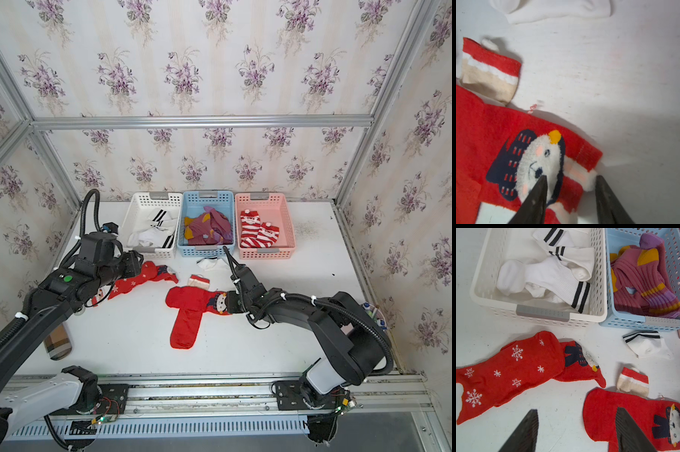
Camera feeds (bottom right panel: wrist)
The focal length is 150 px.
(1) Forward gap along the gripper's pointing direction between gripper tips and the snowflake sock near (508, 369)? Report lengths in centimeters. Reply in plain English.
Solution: The approach-axis offset between the TCP and the snowflake sock near (508, 369) is 13.9 centimeters.
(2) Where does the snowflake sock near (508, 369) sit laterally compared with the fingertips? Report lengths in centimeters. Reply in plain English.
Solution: The left/right displacement of the snowflake sock near (508, 369) relative to the tool tip is 11.6 centimeters to the left.
